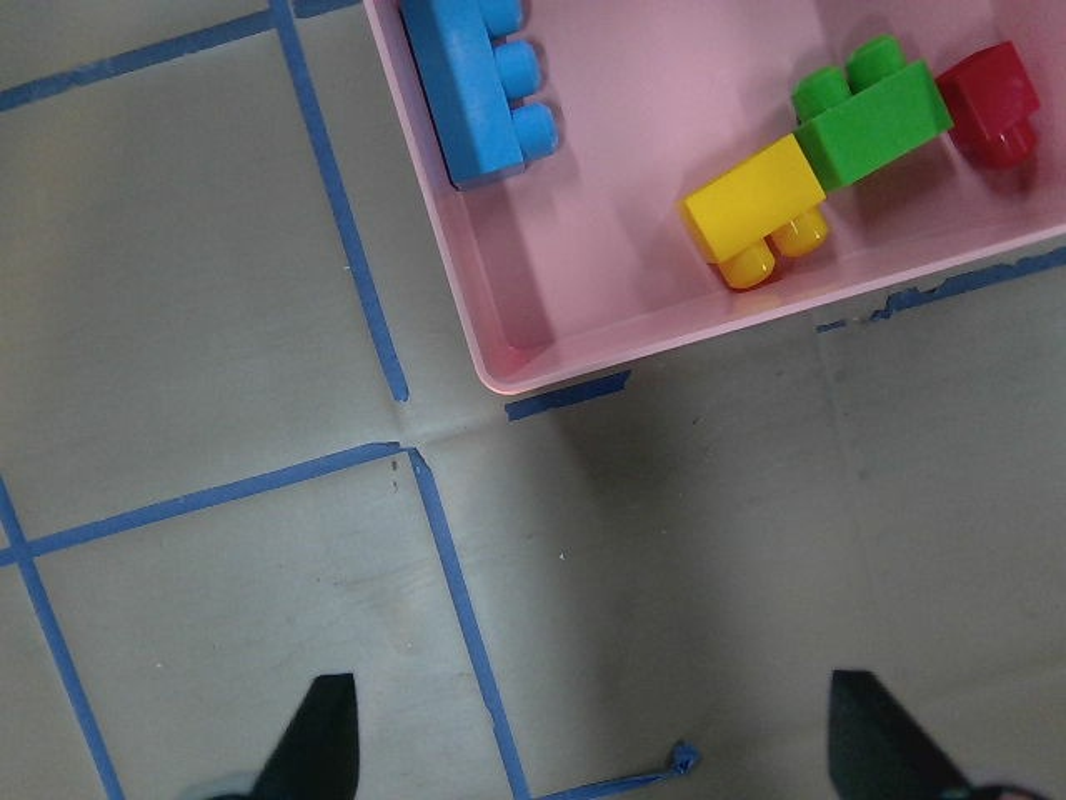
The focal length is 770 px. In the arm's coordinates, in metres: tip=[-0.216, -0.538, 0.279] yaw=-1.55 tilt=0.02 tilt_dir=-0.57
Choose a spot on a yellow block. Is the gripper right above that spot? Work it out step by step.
Yellow block: pixel (772, 192)
Where the gripper would land: (556, 456)
Error right in the image ≈ 0.111 m
Error up in the image ≈ 0.141 m
Image right, in the arm's axes = (cos(yaw), sin(yaw)) = (cos(-1.55), sin(-1.55)) = (0.021, -1.000)
Image up, in the arm's axes = (-sin(yaw), cos(yaw)) = (1.000, 0.021)
Move = error right · image right + error up · image up = 0.111 · (0.021, -1.000) + 0.141 · (1.000, 0.021) = (0.143, -0.108) m
New position = tip + move = (-0.216, -0.538) + (0.143, -0.108) = (-0.073, -0.646) m
Distance to move = √(0.143² + (-0.108)²) = 0.179 m
Lined up (within 0.02 m)? 0.179 ≥ 0.02, so no
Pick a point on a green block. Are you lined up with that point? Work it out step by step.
Green block: pixel (863, 124)
Where the gripper would land: (556, 456)
Error right in the image ≈ 0.157 m
Error up in the image ≈ 0.173 m
Image right, in the arm's axes = (cos(yaw), sin(yaw)) = (cos(-1.55), sin(-1.55)) = (0.021, -1.000)
Image up, in the arm's axes = (-sin(yaw), cos(yaw)) = (1.000, 0.021)
Move = error right · image right + error up · image up = 0.157 · (0.021, -1.000) + 0.173 · (1.000, 0.021) = (0.176, -0.153) m
New position = tip + move = (-0.216, -0.538) + (0.176, -0.153) = (-0.040, -0.691) m
Distance to move = √(0.176² + (-0.153)²) = 0.233 m
Lined up (within 0.02 m)? 0.233 ≥ 0.02, so no
